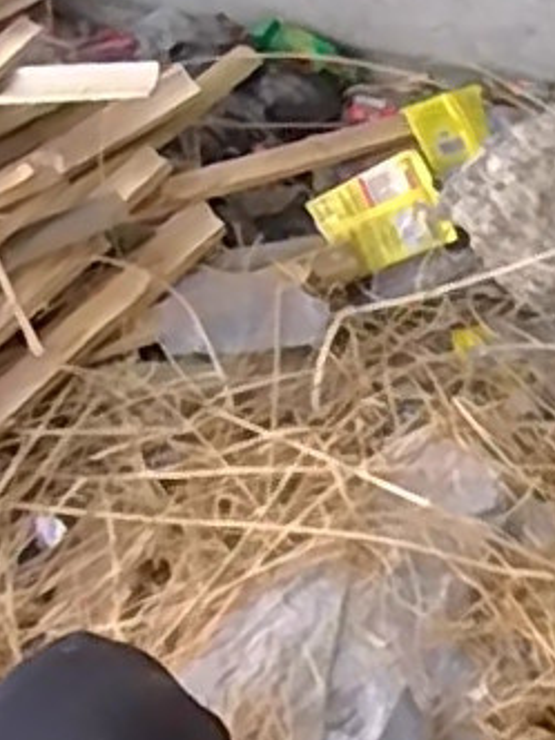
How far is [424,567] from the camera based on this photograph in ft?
2.877

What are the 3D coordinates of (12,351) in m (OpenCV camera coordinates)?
(-0.218, -0.018, 1.052)

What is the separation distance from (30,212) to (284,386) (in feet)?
0.846

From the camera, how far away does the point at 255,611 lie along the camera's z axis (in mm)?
895

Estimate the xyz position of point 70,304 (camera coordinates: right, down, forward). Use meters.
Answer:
(-0.175, -0.057, 1.070)

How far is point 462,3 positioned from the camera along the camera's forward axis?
3.928 ft

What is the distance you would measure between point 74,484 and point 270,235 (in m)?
0.339

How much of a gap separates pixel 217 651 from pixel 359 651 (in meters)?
0.098

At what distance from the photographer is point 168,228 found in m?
1.148

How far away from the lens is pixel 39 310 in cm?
105.7

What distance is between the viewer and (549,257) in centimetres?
107.6

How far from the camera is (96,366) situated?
1.083m

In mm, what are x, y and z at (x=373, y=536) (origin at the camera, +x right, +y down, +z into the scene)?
(69, 116, 894)

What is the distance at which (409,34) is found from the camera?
49.36 inches

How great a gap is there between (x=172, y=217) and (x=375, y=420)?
28.5 centimetres

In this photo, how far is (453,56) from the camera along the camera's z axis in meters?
1.244
